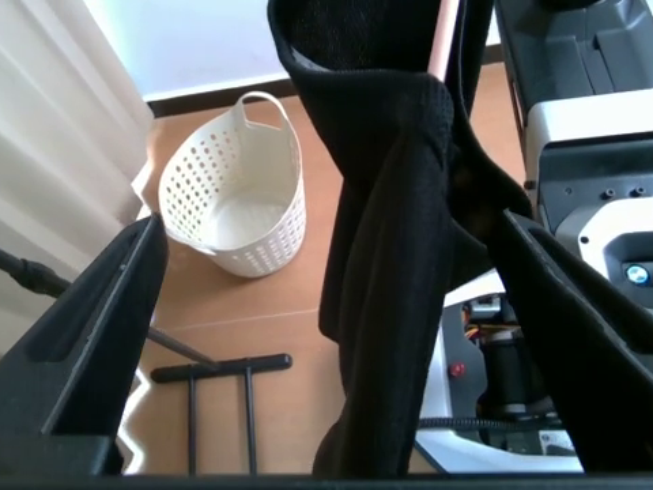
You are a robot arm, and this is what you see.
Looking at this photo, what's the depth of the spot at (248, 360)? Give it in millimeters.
1260
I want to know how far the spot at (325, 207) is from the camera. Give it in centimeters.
144.7
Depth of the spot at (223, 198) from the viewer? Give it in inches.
55.1
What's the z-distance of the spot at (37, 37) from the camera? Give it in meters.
0.869
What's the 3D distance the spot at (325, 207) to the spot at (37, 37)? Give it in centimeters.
88.1
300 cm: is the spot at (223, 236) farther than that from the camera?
Nope.
